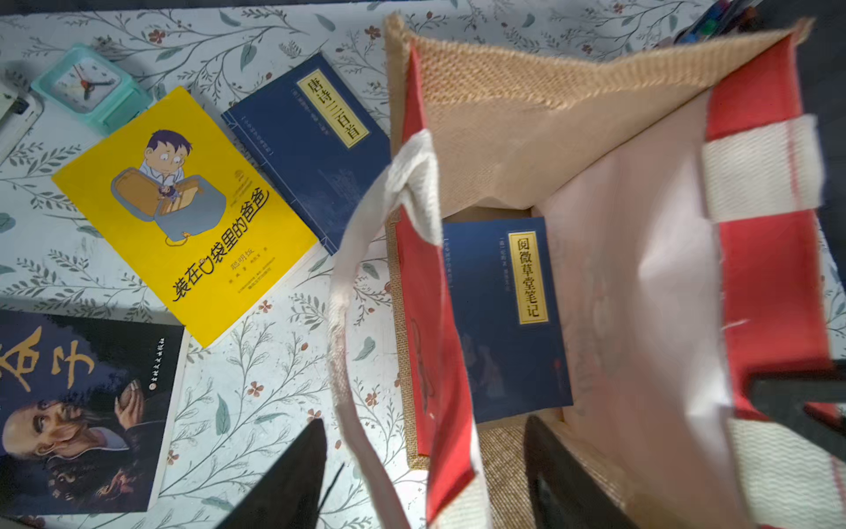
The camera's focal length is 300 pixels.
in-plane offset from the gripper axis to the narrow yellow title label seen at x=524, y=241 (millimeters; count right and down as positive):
[106, 31]
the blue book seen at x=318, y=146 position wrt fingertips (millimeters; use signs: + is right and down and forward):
[-114, -49, 286]
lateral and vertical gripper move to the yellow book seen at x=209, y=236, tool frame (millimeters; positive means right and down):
[-209, 21]
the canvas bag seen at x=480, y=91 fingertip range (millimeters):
127
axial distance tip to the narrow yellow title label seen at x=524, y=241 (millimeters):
221
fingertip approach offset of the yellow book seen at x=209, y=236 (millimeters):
210
